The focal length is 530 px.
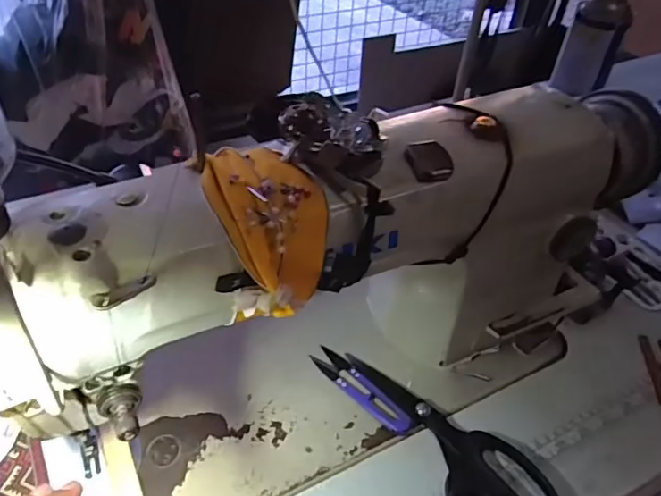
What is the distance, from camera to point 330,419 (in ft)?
1.410

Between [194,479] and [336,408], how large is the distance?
12.2 cm

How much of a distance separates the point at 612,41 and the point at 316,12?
1.315 meters

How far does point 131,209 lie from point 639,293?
19.94 inches

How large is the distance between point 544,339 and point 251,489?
0.295 metres

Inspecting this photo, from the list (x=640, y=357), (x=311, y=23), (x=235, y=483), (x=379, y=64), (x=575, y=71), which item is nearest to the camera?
(x=235, y=483)

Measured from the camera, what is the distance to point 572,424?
17.43 inches

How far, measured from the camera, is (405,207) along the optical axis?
314 millimetres

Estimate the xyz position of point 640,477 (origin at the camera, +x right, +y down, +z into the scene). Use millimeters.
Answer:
(229, 170, 404)

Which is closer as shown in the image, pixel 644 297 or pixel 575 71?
pixel 644 297

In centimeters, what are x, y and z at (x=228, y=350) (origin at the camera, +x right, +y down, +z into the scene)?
(-9.1, 9.1, 46.9)

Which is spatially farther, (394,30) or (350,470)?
(394,30)

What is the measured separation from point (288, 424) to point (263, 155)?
225mm

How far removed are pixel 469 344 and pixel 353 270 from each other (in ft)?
0.645

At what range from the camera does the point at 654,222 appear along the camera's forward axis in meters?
0.601

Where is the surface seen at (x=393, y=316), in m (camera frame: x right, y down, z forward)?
(0.056, 0.062, 0.478)

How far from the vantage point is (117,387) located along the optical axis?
0.958 feet

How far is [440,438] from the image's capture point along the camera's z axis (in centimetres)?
41.8

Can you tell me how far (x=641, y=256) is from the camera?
58.0cm

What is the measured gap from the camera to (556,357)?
49.0cm

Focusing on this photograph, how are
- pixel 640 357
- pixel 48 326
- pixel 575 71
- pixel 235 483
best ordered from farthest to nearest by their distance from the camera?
1. pixel 575 71
2. pixel 640 357
3. pixel 235 483
4. pixel 48 326

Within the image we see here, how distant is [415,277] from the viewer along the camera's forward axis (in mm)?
461
